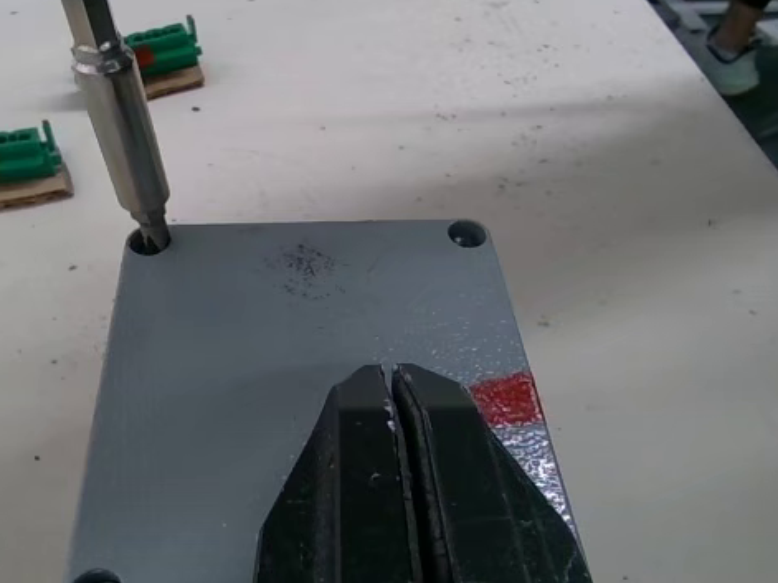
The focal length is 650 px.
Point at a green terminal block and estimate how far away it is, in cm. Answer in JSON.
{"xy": [166, 50], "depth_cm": 24.5}
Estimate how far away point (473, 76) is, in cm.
26.9
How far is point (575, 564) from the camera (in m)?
0.062
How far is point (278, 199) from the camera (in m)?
0.215
